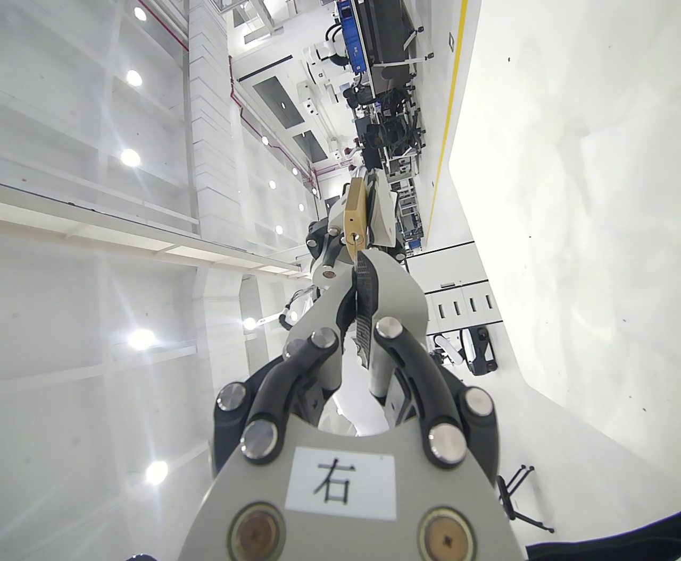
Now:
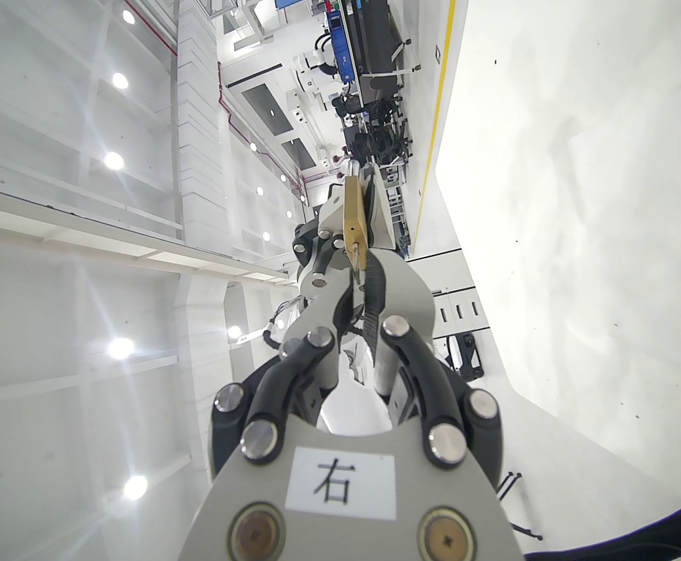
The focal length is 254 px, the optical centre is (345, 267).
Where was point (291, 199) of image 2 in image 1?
[303, 192]
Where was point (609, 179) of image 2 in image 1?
[615, 178]
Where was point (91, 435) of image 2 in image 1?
[114, 422]
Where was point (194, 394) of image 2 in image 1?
[212, 383]
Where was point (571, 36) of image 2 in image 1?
[579, 36]
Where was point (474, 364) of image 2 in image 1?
[488, 357]
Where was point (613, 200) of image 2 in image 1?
[619, 197]
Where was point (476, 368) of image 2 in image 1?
[490, 361]
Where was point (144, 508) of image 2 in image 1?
[165, 492]
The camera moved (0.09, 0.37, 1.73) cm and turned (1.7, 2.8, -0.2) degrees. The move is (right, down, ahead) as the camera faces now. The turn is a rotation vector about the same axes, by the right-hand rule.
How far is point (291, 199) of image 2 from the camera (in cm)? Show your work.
In image 1: (303, 192)
Lens distortion: small
Without the rotation = (303, 192) rotated by (-1.7, -2.8, 0.2) degrees = (291, 199)
Shift in x = 291 − 291 = 0 px, too small to triangulate
Depth by eye ≈ 788.4 cm
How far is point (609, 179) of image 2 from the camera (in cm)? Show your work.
In image 1: (615, 178)
Lens distortion: too large to triangulate
Depth by eye ≈ 20.6 cm
